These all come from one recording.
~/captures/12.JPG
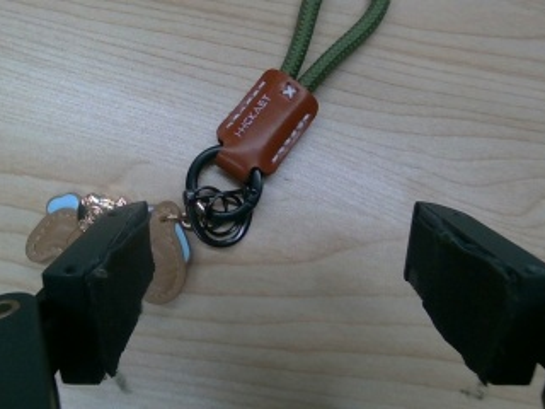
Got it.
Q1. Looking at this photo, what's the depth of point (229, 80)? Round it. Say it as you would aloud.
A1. Fourteen centimetres

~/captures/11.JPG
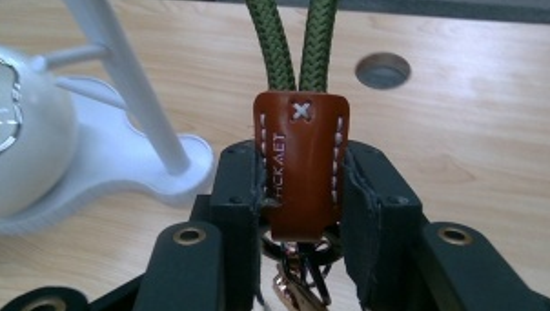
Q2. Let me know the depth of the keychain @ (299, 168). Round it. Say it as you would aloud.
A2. Nine centimetres

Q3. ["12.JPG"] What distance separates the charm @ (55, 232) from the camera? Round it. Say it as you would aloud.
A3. Thirteen centimetres

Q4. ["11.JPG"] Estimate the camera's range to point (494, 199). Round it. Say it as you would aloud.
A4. Twenty-eight centimetres

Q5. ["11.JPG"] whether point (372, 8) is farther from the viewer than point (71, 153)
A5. Yes

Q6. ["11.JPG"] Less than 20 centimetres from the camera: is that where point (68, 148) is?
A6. No

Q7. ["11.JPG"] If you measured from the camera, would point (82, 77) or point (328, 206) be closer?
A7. Point (328, 206)

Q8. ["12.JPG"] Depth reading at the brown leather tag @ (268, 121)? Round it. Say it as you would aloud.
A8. Thirteen centimetres

